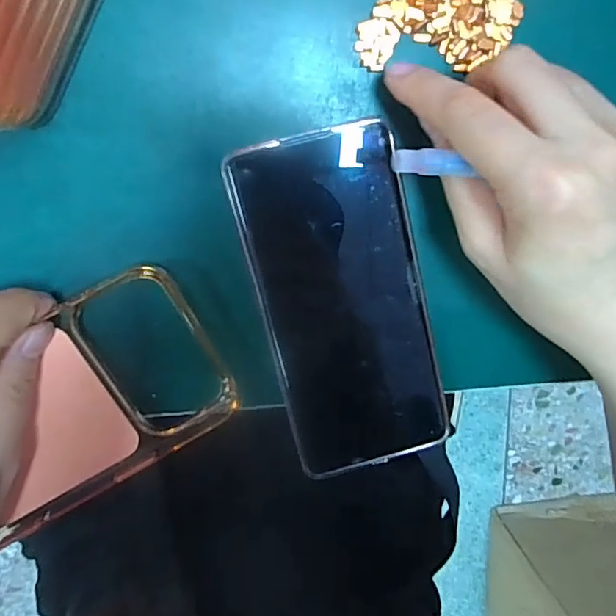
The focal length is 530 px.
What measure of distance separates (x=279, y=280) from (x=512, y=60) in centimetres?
12.7

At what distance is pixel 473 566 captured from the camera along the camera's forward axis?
1336 millimetres

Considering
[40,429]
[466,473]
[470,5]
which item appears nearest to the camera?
[470,5]

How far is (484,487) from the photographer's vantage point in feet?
4.22

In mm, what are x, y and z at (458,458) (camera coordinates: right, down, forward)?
(346, 342, 1232)

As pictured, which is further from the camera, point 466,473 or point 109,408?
point 466,473

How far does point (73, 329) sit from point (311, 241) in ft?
0.35

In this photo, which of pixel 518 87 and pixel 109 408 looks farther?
pixel 109 408

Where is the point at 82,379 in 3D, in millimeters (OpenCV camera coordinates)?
(-96, 30, 233)

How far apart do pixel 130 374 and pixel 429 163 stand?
16.5 centimetres

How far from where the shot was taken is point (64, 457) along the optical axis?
0.798 ft

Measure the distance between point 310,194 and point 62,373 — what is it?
13.0 cm

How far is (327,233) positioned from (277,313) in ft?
0.14

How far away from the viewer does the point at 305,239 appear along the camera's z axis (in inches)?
9.05

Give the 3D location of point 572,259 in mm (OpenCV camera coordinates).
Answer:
(90, -17, 175)

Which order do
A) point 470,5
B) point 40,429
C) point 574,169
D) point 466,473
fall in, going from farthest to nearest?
point 466,473
point 40,429
point 470,5
point 574,169

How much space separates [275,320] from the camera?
0.24m

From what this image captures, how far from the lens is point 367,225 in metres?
0.23

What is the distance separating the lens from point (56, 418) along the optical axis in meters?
0.23

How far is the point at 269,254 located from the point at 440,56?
11.4 centimetres

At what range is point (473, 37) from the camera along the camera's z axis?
0.21 meters

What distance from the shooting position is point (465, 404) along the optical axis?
1.20m

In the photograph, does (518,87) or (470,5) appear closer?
(518,87)
